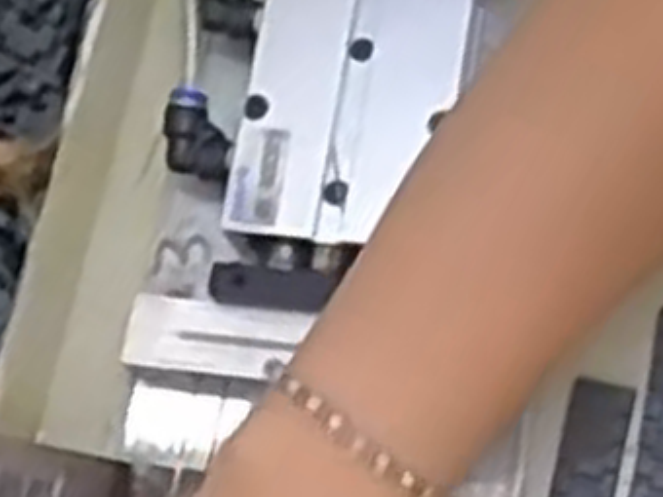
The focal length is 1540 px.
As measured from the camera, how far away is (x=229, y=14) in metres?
0.465

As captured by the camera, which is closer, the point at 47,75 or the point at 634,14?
the point at 634,14

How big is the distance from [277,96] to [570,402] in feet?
0.396

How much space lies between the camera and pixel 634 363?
433 mm

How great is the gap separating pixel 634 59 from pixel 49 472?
0.622 feet

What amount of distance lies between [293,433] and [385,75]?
0.132 metres

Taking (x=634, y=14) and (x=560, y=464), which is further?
(x=560, y=464)

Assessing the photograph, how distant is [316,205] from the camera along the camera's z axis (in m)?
0.434

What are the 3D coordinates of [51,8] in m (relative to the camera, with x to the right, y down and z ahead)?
(-0.084, -0.072, 0.474)

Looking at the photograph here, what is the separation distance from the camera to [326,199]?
0.436 m

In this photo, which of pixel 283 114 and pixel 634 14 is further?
pixel 283 114

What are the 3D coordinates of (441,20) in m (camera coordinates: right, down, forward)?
(0.032, -0.065, 0.441)

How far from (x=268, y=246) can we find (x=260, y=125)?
0.115 ft

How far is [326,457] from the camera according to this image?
13.74 inches

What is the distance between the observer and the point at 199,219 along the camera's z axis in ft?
1.514

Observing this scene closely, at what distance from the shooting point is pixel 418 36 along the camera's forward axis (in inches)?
17.37

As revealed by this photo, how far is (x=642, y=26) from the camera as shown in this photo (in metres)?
0.357

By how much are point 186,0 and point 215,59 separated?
0.022 m

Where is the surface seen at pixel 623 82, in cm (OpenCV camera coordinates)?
(6.9, -3.9, 36.0)

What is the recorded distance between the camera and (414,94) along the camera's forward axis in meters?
0.437
